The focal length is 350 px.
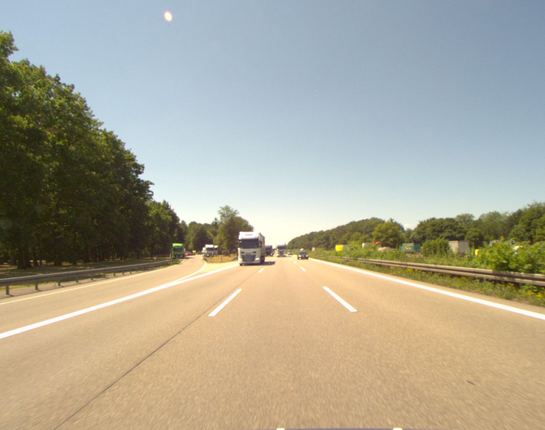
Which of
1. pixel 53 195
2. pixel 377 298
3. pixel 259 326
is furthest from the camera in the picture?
pixel 53 195

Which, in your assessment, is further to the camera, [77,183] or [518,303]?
[77,183]

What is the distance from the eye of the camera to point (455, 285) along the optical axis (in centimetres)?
1280

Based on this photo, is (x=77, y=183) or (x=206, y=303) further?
(x=77, y=183)

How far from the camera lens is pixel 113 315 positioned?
31.5ft

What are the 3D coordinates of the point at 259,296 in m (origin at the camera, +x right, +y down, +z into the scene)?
(-0.44, 3.04, 12.48)

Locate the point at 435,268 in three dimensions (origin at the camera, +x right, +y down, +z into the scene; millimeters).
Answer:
(7367, 2457, 15189)

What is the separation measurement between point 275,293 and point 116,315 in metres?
5.76

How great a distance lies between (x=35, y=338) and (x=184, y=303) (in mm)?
4691

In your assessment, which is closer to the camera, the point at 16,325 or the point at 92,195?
the point at 16,325

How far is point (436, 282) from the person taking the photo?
547 inches

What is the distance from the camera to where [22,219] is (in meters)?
31.0

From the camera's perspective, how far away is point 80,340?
680cm

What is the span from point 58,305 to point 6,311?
1.41m

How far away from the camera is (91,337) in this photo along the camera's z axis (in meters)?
6.96

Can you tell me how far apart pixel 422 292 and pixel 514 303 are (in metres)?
3.19

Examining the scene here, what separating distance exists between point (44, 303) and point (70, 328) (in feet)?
20.4

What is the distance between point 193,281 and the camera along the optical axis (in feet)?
66.4

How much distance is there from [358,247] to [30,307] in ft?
102

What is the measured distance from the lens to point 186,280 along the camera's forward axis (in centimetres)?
2102

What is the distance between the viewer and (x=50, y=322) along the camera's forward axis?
8865mm

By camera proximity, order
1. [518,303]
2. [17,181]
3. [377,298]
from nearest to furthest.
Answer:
[518,303] < [377,298] < [17,181]

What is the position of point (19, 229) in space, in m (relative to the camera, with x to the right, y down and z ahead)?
(-20.55, 1.30, 28.81)
